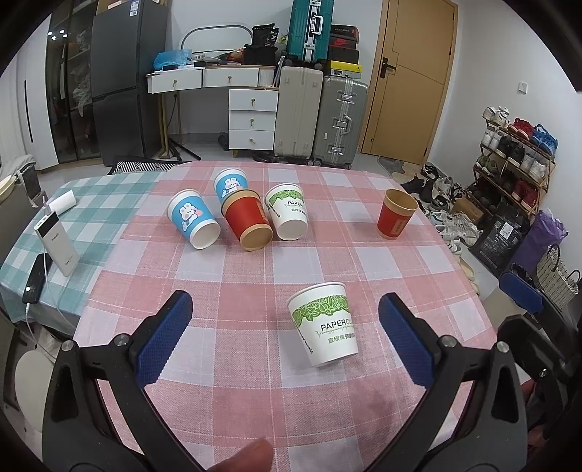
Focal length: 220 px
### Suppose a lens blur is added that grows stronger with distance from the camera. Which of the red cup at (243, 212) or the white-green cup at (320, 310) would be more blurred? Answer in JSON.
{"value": "the red cup"}

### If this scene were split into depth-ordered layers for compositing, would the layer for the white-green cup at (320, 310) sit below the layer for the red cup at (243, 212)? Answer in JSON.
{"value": "no"}

